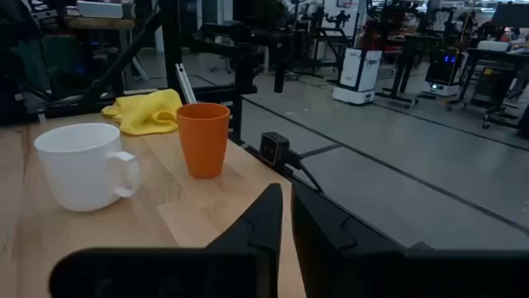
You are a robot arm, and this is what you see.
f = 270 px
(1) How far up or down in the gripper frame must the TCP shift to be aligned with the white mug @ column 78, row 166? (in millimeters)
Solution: 63 mm down.
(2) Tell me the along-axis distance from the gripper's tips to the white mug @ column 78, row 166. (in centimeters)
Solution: 17.8 cm.
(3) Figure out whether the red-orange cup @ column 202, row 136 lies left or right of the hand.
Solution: Left.
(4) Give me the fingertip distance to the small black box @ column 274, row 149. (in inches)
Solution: 13.5 in.
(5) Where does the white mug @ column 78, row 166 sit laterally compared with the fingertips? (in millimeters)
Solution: 222 mm left.
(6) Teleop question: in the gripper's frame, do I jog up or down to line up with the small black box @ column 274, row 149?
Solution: Down.
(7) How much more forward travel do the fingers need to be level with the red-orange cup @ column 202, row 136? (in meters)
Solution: 0.273 m.
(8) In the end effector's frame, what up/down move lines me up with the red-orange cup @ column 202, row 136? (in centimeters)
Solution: 5.6 cm down.
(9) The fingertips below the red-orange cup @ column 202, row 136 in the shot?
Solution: Yes.
